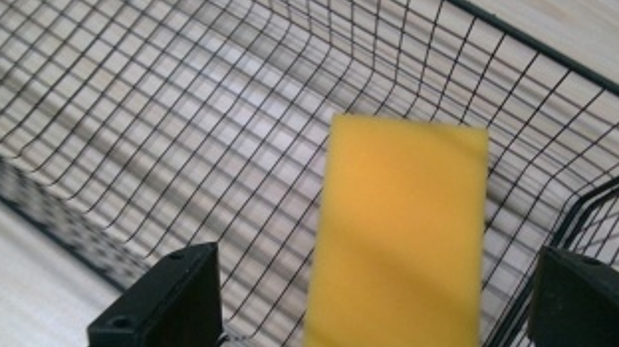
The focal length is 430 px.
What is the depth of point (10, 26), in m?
0.242
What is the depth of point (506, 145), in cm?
21.8
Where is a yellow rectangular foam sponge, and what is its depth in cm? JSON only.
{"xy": [393, 298], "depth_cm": 17.2}
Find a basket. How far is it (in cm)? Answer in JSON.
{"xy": [133, 112], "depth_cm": 22.9}
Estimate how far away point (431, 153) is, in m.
0.185
